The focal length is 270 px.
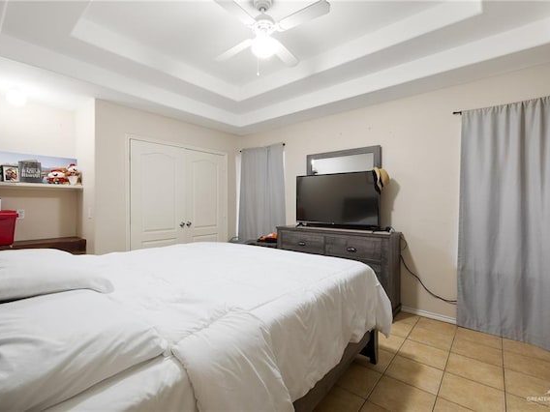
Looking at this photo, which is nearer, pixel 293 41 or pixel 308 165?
pixel 293 41

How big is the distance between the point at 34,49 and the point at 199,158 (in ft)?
7.01

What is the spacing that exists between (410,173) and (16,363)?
3.39 m

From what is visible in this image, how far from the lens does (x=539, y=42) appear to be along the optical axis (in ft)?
7.08

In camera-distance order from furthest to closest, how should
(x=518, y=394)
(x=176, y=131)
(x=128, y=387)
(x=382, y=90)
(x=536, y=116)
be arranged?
1. (x=176, y=131)
2. (x=382, y=90)
3. (x=536, y=116)
4. (x=518, y=394)
5. (x=128, y=387)

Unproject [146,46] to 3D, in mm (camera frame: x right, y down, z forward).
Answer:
(-1325, -1644, 2760)

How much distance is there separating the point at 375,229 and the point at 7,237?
3.52 metres

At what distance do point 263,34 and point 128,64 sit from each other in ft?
5.09

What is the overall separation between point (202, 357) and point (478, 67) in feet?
10.5

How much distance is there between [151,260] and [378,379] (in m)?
1.86

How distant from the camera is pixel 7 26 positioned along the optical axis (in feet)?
6.79

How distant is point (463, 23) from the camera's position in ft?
7.19

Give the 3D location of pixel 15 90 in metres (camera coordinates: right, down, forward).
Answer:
(-2.70, -1.20, 2.76)

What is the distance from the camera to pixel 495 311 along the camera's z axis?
101 inches

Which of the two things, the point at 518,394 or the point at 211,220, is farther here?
the point at 211,220

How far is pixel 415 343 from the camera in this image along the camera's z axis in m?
2.44

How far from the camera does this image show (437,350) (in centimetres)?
232

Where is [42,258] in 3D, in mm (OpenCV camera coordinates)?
(-1125, 254, 1286)

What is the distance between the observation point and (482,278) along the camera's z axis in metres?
2.64

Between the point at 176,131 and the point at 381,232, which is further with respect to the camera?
the point at 176,131

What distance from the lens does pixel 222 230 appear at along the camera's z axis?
14.9 feet

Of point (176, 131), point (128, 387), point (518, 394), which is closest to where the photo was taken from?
point (128, 387)

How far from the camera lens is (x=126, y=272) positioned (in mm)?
1700
